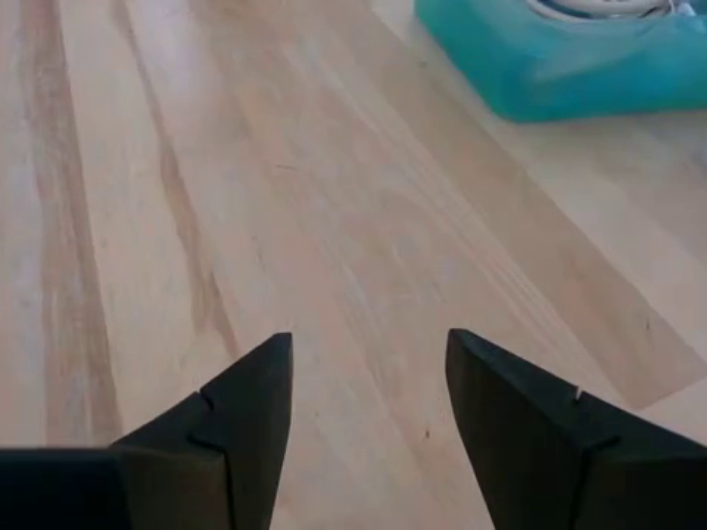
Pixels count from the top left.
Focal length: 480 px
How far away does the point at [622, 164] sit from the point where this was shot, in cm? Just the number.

30.4

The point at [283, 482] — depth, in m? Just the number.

0.162

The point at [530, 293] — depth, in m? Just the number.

0.230

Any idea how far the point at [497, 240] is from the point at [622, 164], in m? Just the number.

0.118

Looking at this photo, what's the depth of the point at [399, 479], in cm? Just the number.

16.9

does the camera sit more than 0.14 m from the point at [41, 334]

Yes

